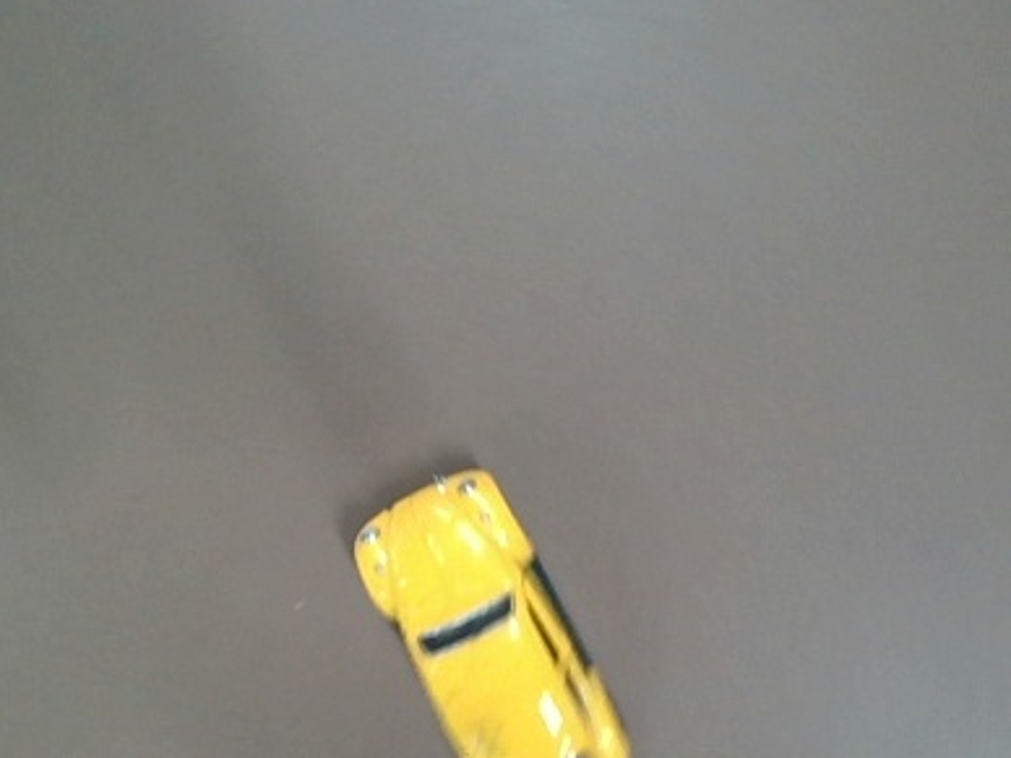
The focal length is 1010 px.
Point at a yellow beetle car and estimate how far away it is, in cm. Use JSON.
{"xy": [449, 561], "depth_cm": 27.1}
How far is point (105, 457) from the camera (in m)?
0.299
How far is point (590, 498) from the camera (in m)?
0.294
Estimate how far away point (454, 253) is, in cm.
28.6
